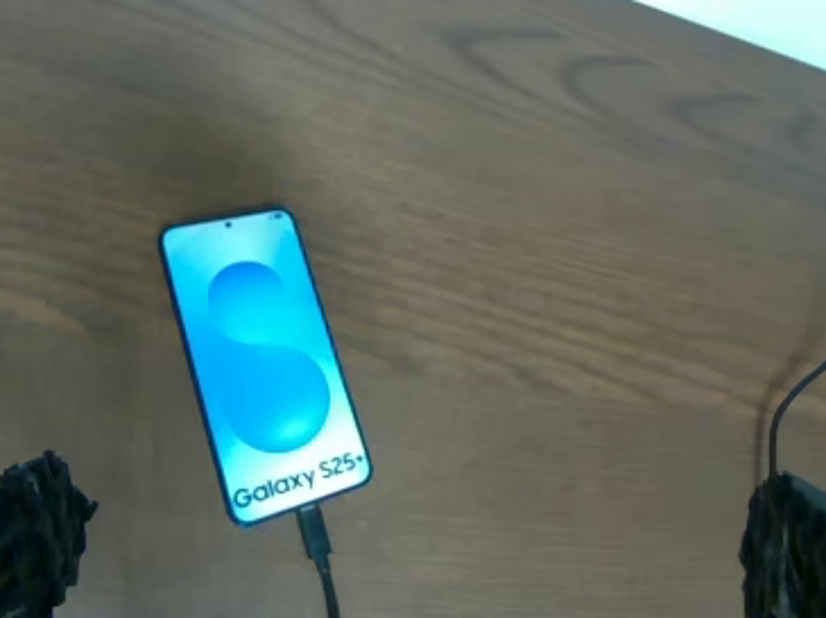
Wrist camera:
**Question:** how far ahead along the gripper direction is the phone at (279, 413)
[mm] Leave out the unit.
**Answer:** 225

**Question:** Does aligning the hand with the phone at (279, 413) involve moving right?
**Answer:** no

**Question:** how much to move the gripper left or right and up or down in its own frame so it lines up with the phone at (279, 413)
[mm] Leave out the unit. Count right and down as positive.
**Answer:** (-67, 160)

